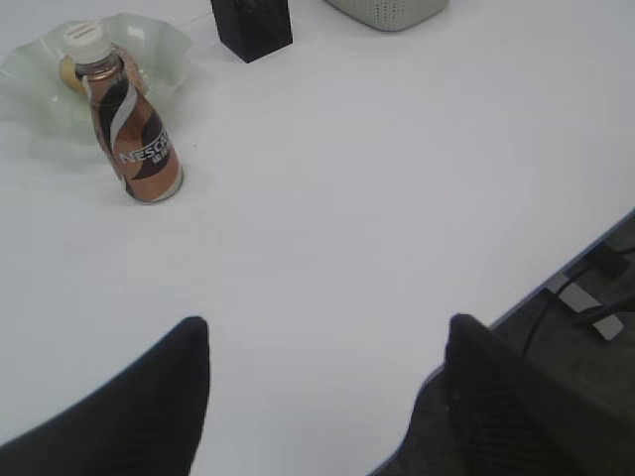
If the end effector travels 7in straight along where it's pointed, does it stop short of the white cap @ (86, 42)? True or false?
true
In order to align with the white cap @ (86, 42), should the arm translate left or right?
Left.
